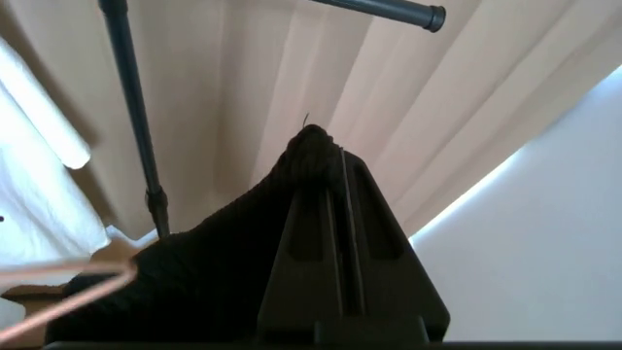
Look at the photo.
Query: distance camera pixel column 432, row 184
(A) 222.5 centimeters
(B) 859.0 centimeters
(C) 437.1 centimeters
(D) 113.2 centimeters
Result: D
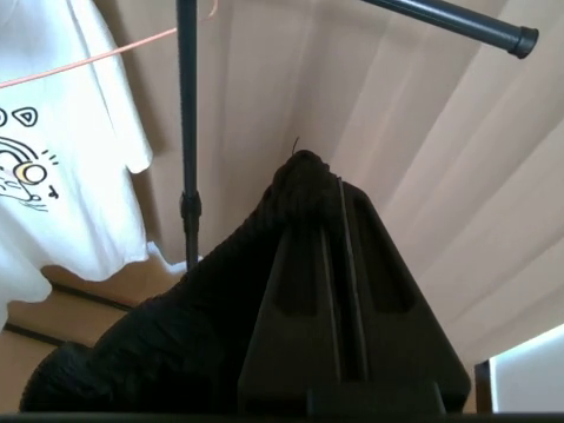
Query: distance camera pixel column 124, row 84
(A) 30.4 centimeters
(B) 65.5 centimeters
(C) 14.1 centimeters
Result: B
